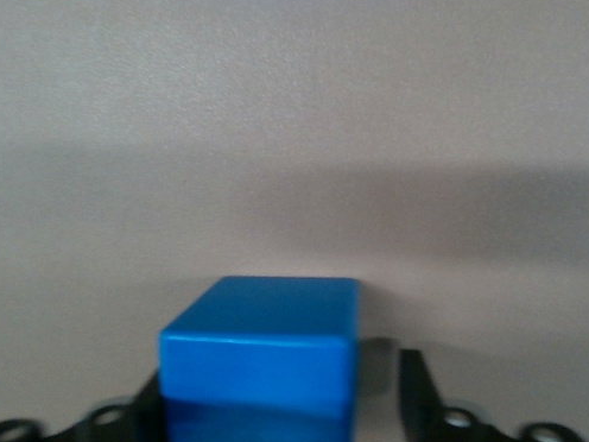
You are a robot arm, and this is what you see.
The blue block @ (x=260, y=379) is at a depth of 119 mm.
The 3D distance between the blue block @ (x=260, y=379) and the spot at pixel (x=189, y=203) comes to 69 mm.
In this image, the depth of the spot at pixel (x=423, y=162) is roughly 146 mm.
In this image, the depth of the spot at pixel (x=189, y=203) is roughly 163 mm.
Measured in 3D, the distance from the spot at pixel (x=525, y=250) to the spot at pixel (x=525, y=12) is 75 mm.
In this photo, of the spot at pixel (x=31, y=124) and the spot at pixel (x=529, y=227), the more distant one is the spot at pixel (x=31, y=124).
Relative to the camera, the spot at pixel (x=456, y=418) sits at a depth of 109 mm.
